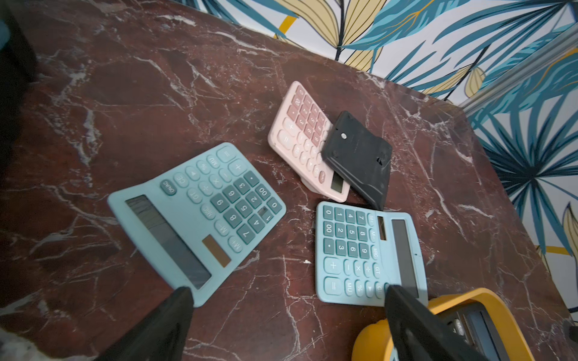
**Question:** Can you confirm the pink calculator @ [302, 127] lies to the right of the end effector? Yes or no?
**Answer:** yes

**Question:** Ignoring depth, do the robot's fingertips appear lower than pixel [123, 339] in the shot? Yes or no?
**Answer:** no

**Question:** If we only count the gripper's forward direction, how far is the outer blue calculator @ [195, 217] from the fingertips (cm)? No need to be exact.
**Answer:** 11

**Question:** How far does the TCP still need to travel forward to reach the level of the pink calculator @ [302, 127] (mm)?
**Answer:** 215

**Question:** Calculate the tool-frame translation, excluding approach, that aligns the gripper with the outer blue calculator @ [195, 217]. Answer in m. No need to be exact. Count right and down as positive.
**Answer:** -0.10, 0.04

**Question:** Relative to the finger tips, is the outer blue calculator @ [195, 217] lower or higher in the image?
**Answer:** higher

